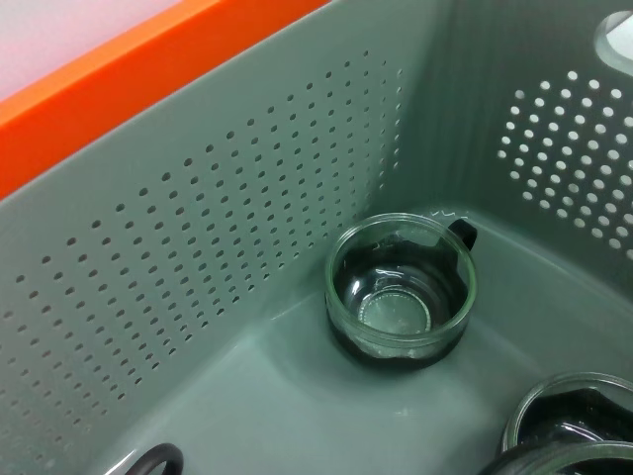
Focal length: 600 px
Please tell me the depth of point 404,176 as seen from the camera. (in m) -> The depth is 0.337 m.
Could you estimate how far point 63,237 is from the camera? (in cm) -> 20.4 cm or so.
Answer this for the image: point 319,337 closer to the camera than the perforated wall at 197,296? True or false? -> false
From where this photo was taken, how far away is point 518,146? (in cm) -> I'd say 30.9 cm.
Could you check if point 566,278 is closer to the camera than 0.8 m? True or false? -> true
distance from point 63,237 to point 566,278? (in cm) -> approx 26.0 cm
